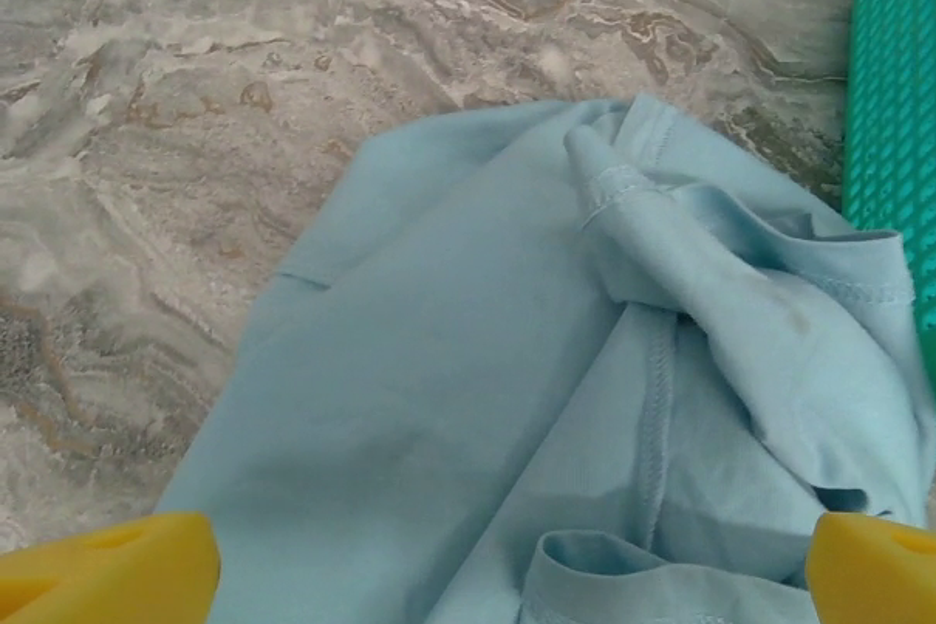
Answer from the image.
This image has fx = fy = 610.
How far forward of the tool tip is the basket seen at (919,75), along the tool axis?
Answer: ~194 mm
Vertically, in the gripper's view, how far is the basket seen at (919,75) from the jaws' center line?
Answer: up 56 mm
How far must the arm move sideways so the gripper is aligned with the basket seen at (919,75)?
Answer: right 165 mm
